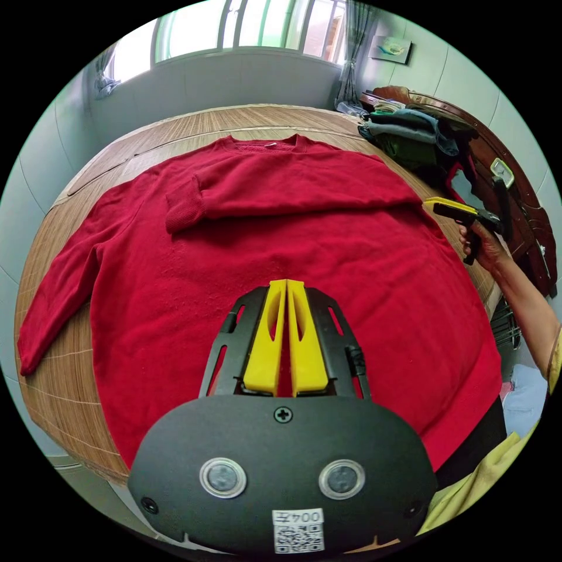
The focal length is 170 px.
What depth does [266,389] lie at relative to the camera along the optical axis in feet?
0.198

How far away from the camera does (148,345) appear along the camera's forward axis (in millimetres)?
119

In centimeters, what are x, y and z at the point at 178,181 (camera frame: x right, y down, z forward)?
(-18.1, -18.2, 21.7)

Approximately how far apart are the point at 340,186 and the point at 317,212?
7.8 cm

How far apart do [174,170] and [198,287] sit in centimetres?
26.8

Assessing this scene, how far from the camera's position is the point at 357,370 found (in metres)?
0.067

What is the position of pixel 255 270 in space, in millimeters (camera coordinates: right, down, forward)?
(-28, -16, 166)

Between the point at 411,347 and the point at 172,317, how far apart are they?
10.07 inches

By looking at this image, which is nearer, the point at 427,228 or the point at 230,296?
the point at 230,296

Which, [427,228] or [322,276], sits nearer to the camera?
[322,276]

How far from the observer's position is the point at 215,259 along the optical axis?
16.6 centimetres

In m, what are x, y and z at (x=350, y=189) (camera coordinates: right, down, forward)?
(0.112, -0.162, 0.236)

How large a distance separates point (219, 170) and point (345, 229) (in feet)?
0.677

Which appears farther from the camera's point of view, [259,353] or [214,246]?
[214,246]

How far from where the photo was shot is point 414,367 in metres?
0.139

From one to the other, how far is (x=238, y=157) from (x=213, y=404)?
12.52 inches

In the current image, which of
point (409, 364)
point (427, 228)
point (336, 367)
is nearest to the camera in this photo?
point (336, 367)

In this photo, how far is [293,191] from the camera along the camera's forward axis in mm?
205

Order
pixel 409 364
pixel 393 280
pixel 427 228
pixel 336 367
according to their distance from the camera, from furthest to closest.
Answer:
1. pixel 427 228
2. pixel 393 280
3. pixel 409 364
4. pixel 336 367

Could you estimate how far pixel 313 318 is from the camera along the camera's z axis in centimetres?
9.2

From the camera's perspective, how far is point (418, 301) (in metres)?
0.177

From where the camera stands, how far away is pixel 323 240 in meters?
0.194

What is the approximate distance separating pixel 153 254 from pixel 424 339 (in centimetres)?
34.5
